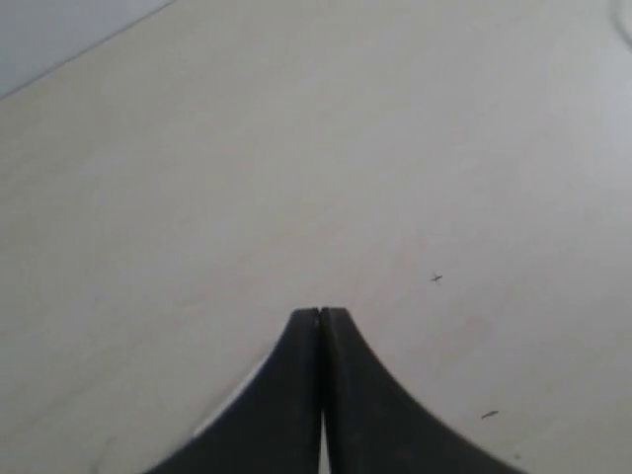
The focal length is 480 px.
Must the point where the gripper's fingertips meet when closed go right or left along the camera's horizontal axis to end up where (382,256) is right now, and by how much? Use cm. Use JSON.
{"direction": "right", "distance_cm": 5.6}

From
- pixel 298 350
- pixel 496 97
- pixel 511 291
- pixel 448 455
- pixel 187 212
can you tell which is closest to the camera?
pixel 448 455

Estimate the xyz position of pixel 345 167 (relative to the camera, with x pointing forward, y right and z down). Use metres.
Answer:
(0.440, 0.028, -0.043)

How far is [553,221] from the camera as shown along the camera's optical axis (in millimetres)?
418

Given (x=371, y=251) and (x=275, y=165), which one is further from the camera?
(x=275, y=165)

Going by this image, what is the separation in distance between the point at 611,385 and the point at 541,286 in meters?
0.086

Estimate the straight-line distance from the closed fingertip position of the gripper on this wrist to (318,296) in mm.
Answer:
281

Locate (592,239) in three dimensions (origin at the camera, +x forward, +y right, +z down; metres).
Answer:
(0.411, 0.233, 0.021)

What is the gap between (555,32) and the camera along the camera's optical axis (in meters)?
0.488

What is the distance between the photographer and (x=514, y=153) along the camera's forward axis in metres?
0.441

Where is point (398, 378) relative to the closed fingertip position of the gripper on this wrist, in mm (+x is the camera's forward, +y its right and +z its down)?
(255, 63, 94)

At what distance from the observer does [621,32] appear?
48.6 cm

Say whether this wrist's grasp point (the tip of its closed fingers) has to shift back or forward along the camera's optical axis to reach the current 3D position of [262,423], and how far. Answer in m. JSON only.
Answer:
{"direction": "back", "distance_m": 0.049}

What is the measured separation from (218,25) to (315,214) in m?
0.230

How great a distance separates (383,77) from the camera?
1.553 feet

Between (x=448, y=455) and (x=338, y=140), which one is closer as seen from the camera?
(x=448, y=455)

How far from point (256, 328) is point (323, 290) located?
62mm

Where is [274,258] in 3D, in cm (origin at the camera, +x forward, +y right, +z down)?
(41.1, -3.4, 3.7)

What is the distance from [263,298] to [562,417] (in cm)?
24.2

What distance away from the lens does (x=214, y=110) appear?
464mm

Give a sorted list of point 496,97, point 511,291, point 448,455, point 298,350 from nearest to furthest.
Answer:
point 448,455
point 298,350
point 511,291
point 496,97

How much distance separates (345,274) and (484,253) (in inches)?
4.65

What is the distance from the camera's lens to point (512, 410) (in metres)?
0.366

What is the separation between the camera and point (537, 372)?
0.375 m

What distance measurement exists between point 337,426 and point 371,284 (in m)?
0.328

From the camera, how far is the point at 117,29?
50.0 centimetres

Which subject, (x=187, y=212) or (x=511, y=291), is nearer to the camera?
(x=511, y=291)
